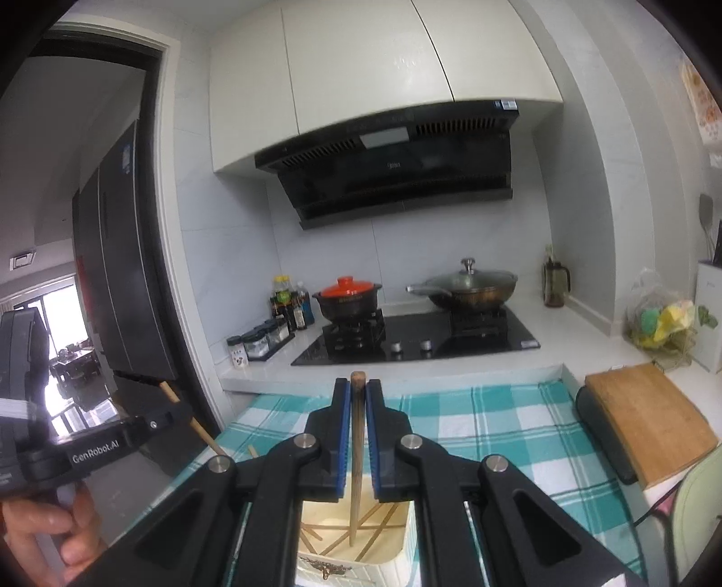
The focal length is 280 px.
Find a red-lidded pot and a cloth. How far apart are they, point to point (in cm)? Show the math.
Red-lidded pot: pixel (349, 300), depth ~ 89.8 cm
Cloth: pixel (530, 425), depth ~ 45.1 cm
Offset in the image plane ~ 46.2 cm
Depth offset = 89.8 - 45.1 = 44.7 cm
Distance = sqrt(offset in the image plane**2 + depth offset**2) = sqrt(46.2**2 + 44.7**2) = 64.3 cm
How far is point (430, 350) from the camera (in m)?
0.77
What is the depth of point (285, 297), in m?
1.18
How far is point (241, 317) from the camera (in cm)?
99.3
